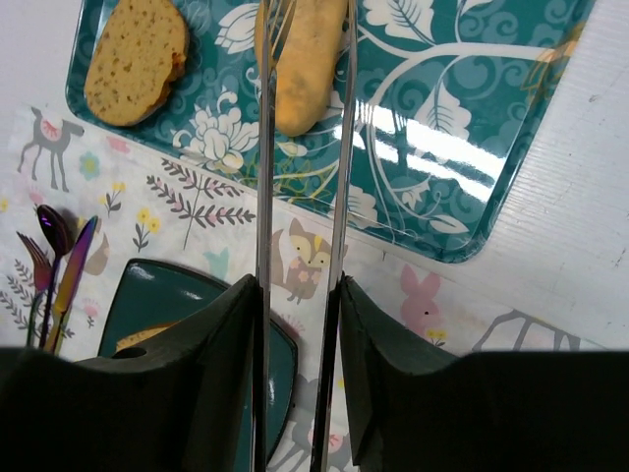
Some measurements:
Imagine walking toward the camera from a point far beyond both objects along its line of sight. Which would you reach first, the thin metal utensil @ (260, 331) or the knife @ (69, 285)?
The knife.
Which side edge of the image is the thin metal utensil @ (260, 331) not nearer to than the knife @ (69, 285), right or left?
Left.
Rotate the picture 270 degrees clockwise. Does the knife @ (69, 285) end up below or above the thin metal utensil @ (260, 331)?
Below.
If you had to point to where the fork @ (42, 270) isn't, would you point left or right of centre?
Right.
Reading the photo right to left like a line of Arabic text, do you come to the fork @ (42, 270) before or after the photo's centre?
After.
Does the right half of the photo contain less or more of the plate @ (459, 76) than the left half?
More.
